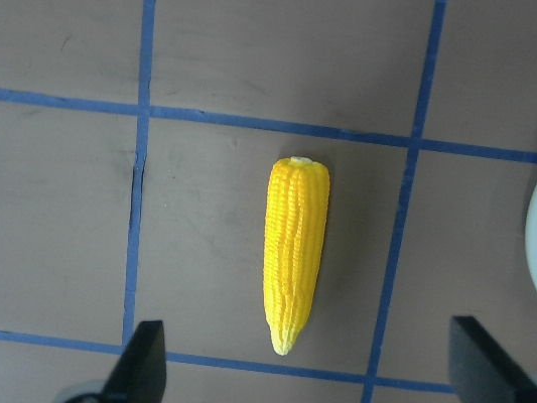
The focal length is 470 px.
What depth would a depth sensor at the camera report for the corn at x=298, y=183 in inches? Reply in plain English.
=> The corn sits about 14.7 in away.
